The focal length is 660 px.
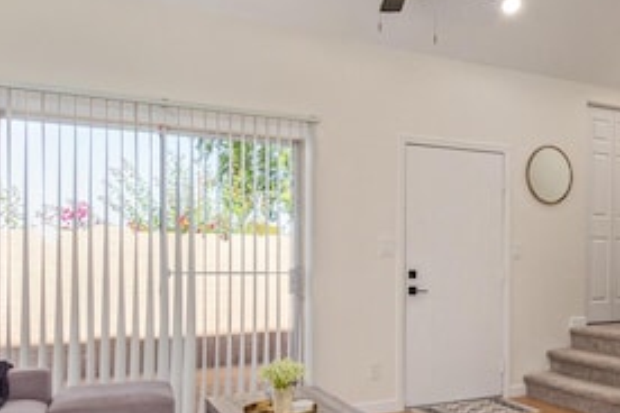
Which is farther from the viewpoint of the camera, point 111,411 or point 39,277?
point 39,277

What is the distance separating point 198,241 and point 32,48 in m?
1.48

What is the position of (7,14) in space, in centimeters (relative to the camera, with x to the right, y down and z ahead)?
(-170, -110, 446)

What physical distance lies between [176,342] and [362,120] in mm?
2081

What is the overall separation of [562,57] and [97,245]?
3903 mm

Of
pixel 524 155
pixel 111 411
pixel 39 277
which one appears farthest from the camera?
pixel 524 155

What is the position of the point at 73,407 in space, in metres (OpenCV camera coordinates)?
(-1.16, 1.04, 3.65)

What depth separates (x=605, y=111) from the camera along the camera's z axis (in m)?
5.99

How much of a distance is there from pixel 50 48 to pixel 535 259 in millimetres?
3938

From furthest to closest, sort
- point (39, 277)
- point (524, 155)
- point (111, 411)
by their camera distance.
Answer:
point (524, 155) > point (39, 277) > point (111, 411)

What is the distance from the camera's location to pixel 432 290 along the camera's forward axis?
17.3 feet

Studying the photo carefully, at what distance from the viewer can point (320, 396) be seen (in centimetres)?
338

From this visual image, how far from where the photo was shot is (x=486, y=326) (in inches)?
214

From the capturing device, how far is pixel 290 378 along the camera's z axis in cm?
296

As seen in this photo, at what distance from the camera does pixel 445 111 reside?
5.39 m

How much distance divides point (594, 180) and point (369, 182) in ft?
7.62

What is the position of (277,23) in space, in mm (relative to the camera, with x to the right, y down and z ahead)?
(-177, -1268, 4905)

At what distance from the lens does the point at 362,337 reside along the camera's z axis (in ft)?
16.5

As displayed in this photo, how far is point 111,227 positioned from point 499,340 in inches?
124

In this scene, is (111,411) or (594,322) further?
(594,322)

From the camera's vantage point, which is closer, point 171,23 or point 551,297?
point 171,23

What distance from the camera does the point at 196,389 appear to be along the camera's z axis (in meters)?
4.58

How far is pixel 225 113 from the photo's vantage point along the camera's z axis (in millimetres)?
4728
